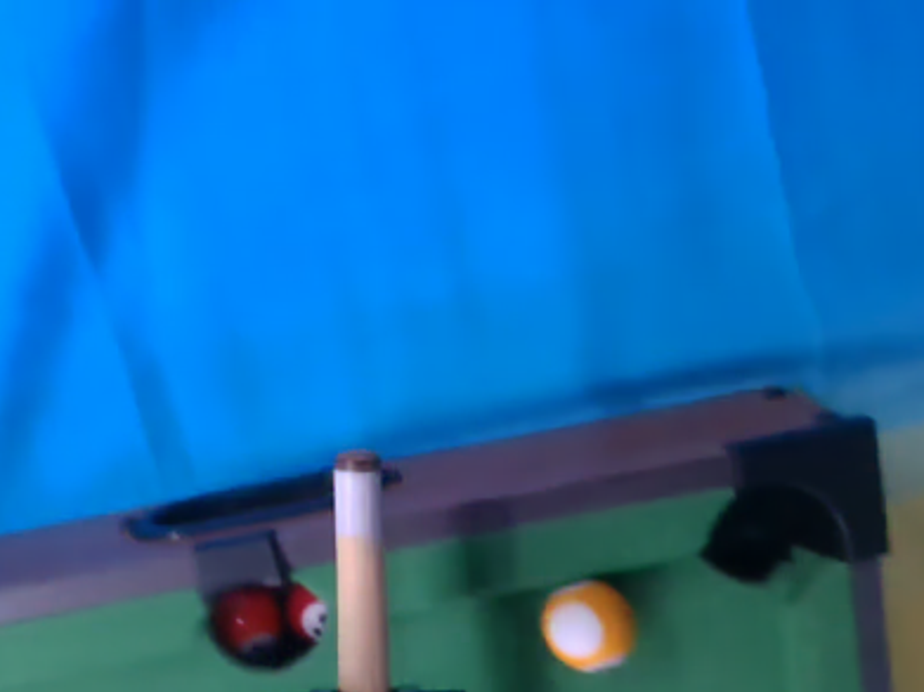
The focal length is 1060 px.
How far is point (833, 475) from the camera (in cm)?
29.5
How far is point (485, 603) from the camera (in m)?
0.320
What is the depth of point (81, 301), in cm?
35.5
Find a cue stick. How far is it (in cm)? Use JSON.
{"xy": [358, 468], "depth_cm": 18.0}
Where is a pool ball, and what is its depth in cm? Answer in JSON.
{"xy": [589, 624], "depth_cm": 30.1}
